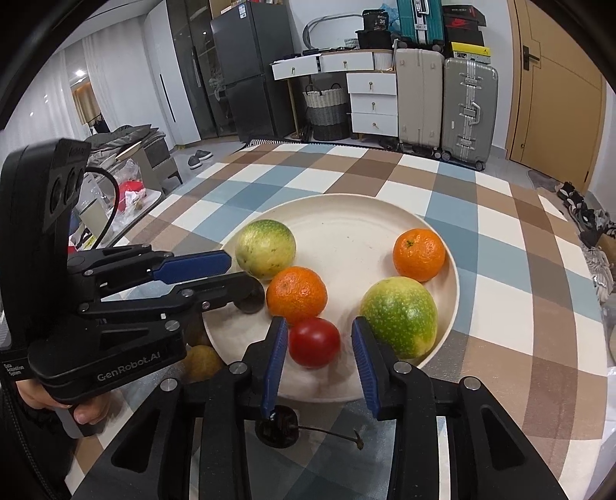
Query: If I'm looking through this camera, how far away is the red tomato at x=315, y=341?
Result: 14.5 cm.
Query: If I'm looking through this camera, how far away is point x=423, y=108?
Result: 132.0 cm.
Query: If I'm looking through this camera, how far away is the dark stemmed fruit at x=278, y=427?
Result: 12.0 cm.
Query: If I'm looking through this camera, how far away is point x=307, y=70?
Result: 148.3 cm.
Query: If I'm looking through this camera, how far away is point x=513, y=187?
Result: 30.9 cm.
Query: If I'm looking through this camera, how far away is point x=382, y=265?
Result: 22.3 cm.
